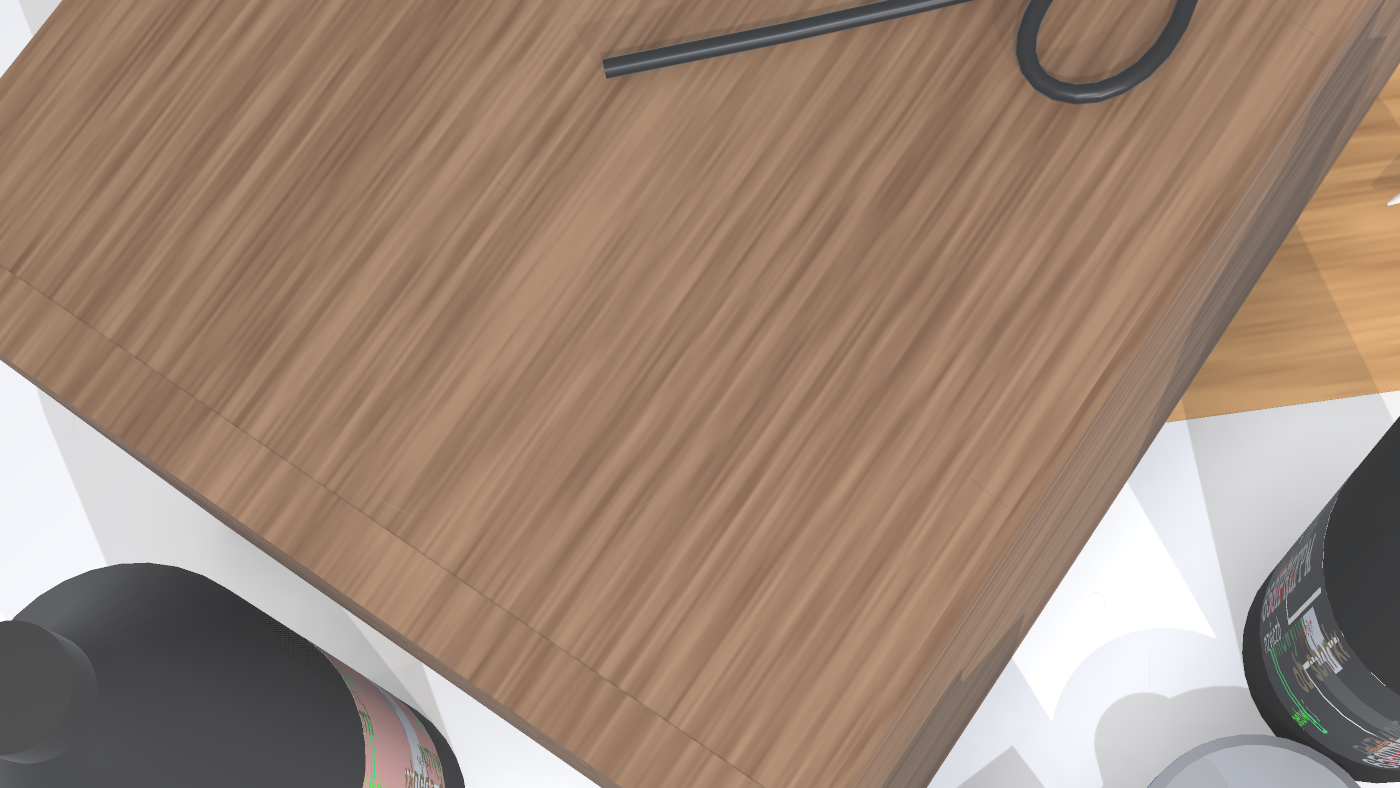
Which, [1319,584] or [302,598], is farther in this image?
[302,598]

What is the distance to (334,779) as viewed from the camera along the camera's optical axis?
602mm

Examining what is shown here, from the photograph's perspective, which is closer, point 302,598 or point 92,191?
point 92,191

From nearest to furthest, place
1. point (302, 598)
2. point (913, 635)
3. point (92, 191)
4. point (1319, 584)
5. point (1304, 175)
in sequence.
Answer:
1. point (913, 635)
2. point (92, 191)
3. point (1319, 584)
4. point (1304, 175)
5. point (302, 598)

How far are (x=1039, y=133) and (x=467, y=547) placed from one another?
163mm

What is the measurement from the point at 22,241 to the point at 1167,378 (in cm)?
32.9

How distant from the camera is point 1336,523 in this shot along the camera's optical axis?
2.008ft

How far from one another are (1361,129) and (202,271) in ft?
1.565

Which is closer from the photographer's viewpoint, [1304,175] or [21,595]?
[1304,175]

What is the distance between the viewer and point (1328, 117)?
0.630m

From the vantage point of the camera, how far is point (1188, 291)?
531mm

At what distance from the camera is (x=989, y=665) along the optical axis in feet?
2.248

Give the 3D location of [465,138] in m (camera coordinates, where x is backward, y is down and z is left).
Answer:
(-0.526, -0.061, 0.056)

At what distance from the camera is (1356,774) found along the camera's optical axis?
0.746 meters

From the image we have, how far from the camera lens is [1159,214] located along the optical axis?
19.93 inches

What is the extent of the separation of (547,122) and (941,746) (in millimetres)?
276

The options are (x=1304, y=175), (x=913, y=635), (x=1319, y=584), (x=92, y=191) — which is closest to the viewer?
(x=913, y=635)

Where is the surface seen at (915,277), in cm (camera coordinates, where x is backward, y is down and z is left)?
(-50.7, -2.7, -4.9)

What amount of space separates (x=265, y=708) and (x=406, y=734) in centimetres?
15.4

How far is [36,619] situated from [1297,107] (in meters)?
0.326

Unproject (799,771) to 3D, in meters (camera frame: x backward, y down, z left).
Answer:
(-0.479, 0.082, -0.022)

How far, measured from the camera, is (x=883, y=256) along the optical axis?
50.9cm

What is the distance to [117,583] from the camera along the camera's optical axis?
21.99 inches
